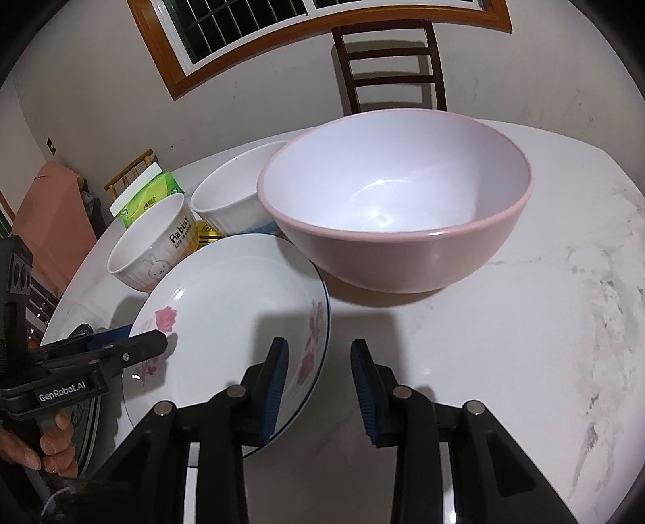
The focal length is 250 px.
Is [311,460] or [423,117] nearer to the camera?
[311,460]

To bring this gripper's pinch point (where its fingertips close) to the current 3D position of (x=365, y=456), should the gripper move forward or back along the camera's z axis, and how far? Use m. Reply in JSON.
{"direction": "back", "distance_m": 0.031}

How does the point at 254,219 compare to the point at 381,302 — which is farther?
the point at 254,219

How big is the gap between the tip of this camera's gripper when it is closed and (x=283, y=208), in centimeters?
7.7

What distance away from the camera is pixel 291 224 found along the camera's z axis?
3.52 inches

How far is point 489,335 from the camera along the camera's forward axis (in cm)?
11.5

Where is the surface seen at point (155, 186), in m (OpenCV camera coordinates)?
(-0.298, -0.169, 0.360)

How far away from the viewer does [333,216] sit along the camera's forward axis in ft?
0.574

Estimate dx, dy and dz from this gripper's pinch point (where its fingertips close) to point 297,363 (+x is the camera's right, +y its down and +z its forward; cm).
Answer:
(-1.3, 1.2, 0.7)

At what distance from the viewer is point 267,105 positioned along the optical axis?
85.8 centimetres

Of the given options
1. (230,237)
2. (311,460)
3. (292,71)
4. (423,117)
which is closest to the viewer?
(311,460)

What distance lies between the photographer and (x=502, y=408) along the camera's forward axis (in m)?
0.089

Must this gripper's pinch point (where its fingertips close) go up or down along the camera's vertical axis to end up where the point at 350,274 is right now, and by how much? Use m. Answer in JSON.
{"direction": "up", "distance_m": 0.039}

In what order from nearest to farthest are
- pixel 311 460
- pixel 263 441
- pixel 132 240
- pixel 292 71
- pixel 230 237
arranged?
pixel 263 441 < pixel 311 460 < pixel 230 237 < pixel 132 240 < pixel 292 71

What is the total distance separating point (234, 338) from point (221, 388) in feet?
0.124

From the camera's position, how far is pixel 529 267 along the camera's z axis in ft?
0.423

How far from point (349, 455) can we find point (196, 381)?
0.373 feet

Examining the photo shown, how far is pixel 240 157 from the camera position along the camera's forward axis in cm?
23.4

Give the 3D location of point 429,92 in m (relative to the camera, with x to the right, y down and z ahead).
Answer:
(0.425, -0.715, 0.674)

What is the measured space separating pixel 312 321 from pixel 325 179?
0.328 ft

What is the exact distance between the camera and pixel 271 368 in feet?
0.297

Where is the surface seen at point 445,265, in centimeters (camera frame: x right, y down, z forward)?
(4.7, -0.5, 8.3)

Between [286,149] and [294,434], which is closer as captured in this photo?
[294,434]

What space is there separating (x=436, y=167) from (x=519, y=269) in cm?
9.8

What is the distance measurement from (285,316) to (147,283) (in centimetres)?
14.3

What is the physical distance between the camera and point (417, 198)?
0.178 m

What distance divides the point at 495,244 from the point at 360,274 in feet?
0.192
